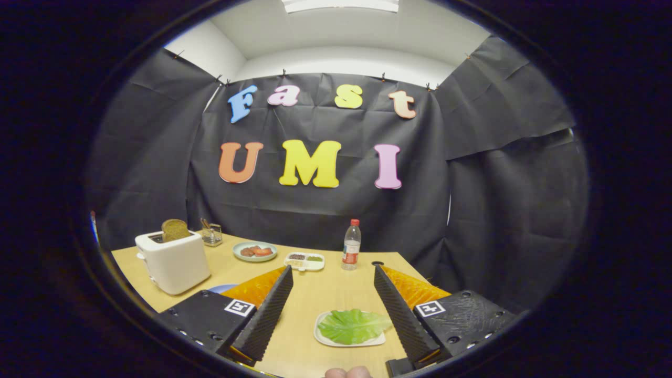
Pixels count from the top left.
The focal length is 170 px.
### Give the pixel coordinates of the wooden table.
x=336, y=286

### Find the depth of the point at x=235, y=234. I need it in inches.
35.8 inches

